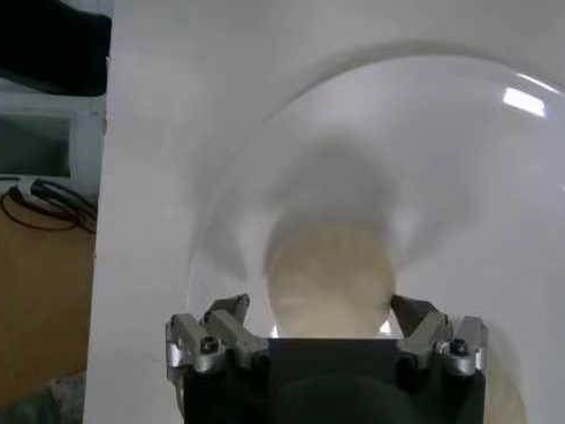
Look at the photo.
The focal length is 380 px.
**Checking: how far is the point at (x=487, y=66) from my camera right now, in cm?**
~23.4 cm

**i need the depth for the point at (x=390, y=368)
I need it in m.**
~0.145 m

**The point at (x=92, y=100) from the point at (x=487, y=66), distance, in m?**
~0.784 m

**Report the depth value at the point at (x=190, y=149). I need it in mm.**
~270 mm

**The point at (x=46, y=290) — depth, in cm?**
~102.9 cm

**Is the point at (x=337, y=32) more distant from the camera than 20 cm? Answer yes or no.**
yes

